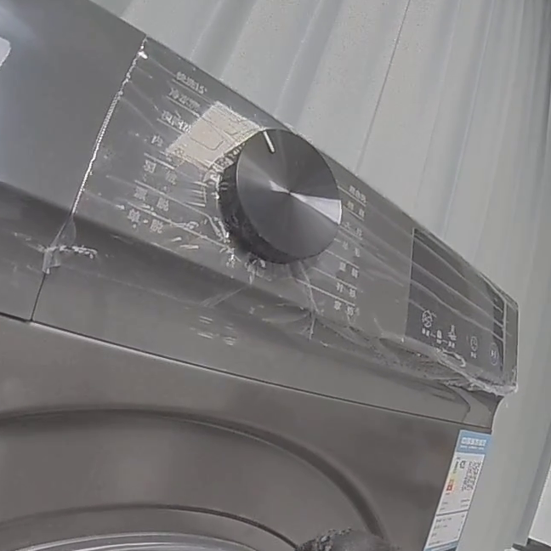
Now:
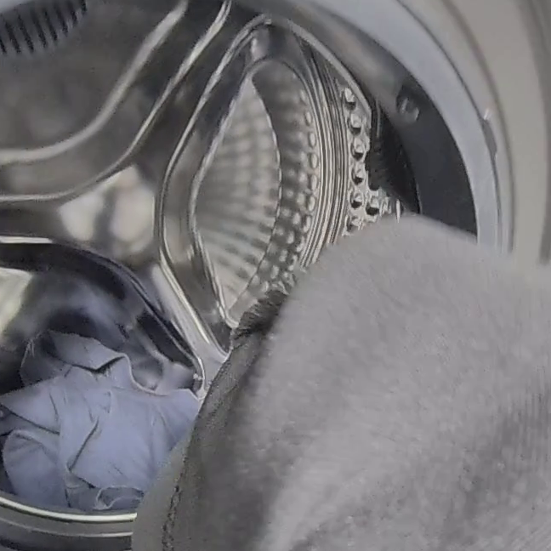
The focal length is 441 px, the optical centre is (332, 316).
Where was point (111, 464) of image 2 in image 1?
out of view
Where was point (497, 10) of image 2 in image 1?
[276, 500]
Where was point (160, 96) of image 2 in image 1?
hidden
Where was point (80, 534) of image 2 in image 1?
out of view
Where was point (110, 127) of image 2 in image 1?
hidden
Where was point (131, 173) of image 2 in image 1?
hidden
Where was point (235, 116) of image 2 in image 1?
hidden
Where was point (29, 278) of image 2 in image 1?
out of view
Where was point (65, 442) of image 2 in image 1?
out of view
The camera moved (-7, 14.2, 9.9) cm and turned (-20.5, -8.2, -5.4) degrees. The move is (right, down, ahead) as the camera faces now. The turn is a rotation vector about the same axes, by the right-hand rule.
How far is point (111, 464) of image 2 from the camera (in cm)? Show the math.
In image 1: out of view, so can't triangulate
Depth ≈ 29.1 cm
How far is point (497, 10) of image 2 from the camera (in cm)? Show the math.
In image 1: (276, 500)
Lens distortion: too large to triangulate
Depth ≈ 15.7 cm
